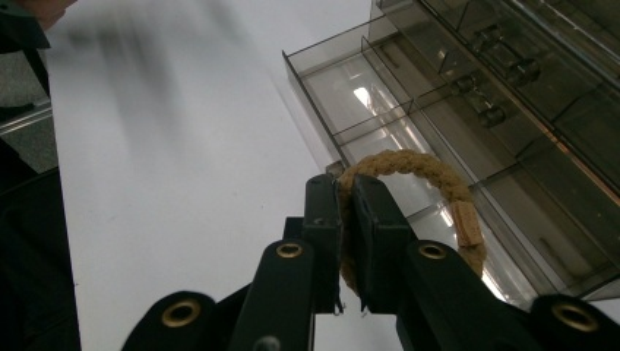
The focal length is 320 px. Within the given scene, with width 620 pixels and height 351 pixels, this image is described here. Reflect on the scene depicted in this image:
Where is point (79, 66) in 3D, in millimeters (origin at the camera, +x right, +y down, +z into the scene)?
(-217, -103, 298)

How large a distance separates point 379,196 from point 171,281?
0.172 metres

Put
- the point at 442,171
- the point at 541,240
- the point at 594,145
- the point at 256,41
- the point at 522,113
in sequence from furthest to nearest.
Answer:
1. the point at 256,41
2. the point at 541,240
3. the point at 522,113
4. the point at 594,145
5. the point at 442,171

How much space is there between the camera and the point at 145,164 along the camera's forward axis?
24.3cm

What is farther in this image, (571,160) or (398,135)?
(398,135)

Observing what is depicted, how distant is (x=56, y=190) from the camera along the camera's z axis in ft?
1.225

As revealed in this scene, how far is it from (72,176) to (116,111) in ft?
0.207

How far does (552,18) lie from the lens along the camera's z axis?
133mm

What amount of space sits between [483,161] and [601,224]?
7.9 centimetres

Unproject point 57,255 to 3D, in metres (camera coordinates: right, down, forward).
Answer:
(-0.242, 0.077, 0.303)

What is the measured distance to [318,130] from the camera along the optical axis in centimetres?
24.1

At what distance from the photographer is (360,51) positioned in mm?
272

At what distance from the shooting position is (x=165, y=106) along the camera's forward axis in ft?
0.876

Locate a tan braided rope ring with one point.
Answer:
[432, 176]

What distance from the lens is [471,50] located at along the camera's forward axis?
0.173 m

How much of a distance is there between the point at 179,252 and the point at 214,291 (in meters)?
0.037

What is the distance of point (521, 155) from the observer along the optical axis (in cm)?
17.3
